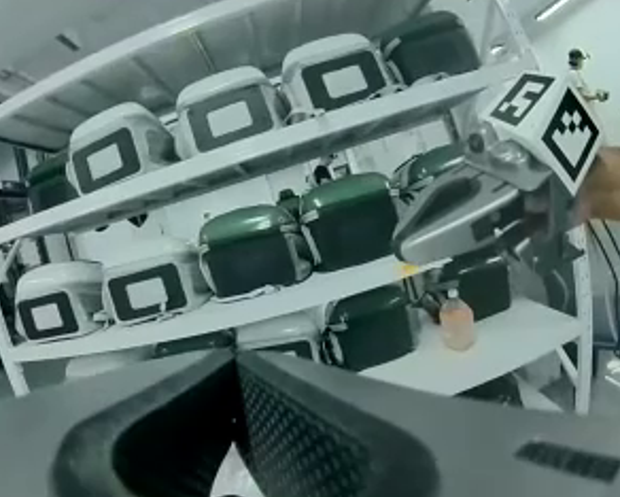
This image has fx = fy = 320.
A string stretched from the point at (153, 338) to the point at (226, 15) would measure 0.973 m.
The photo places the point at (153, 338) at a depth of 0.843 m.
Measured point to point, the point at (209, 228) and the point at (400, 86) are 0.688 m apart.
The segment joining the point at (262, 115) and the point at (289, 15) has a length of 0.414 m.
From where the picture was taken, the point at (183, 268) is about 0.905 m away.
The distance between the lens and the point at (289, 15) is 0.906 m.
